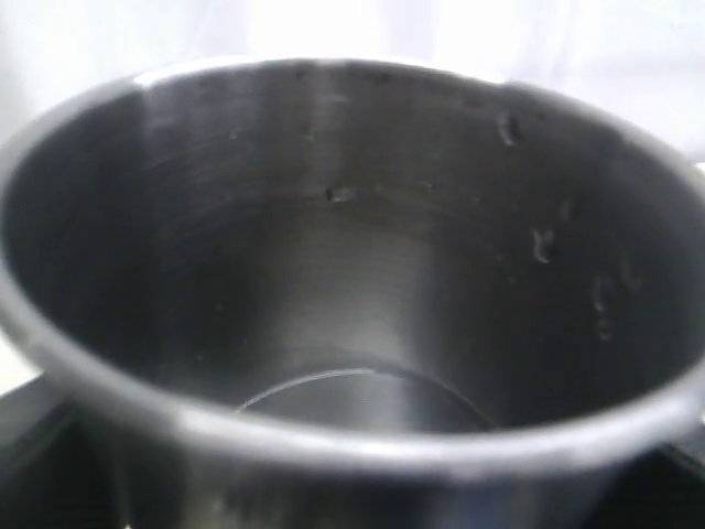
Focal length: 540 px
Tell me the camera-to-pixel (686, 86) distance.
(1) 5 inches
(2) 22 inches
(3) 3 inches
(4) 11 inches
2
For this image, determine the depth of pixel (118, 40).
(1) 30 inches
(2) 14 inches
2
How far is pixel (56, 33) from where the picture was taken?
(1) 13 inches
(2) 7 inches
1
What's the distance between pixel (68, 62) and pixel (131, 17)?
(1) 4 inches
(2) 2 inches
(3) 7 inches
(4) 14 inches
2
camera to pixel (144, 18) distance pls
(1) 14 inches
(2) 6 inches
1
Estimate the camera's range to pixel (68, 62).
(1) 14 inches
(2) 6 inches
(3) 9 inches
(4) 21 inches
1
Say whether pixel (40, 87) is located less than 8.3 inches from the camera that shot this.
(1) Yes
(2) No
2
